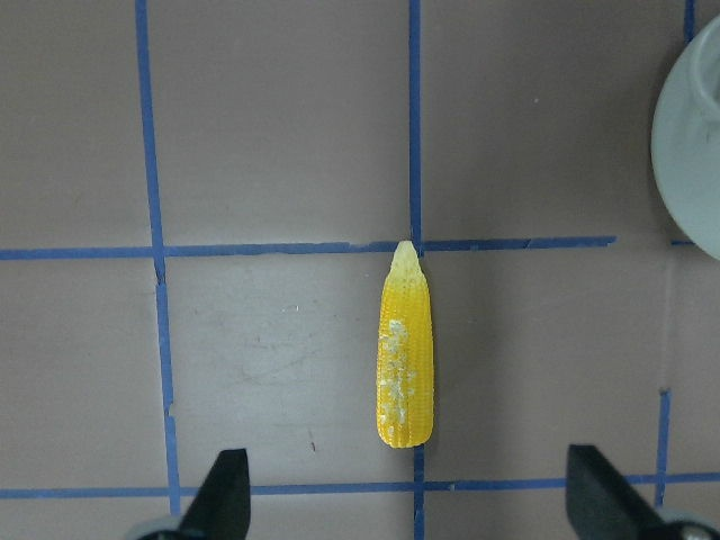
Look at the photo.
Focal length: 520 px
How far sideways must you move the gripper to be aligned with the corn seen at <405, 359>, in cm? A rough figure will do.
Answer: With respect to the gripper tips, the lateral displacement of the corn seen at <405, 359> is 2 cm right.
how far ahead of the gripper tips is the corn seen at <405, 359> along its axis
(in cm) A rough figure will do.
Answer: Measured along the approach axis, the fingertips are short of the corn seen at <405, 359> by 24 cm.
